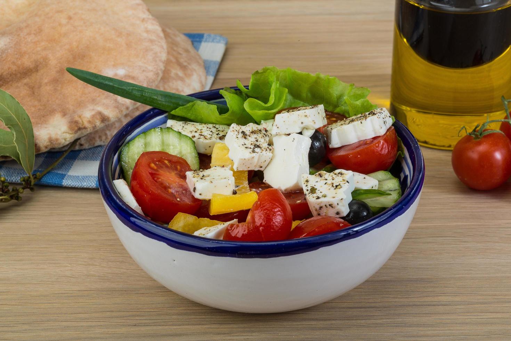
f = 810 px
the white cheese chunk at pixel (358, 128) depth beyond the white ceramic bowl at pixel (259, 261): 7 cm
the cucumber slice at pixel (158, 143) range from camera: 44 cm
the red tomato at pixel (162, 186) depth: 40 cm
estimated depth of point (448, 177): 52 cm
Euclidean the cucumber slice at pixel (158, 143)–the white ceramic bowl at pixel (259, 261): 12 cm
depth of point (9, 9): 62 cm
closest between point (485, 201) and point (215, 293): Point (215, 293)
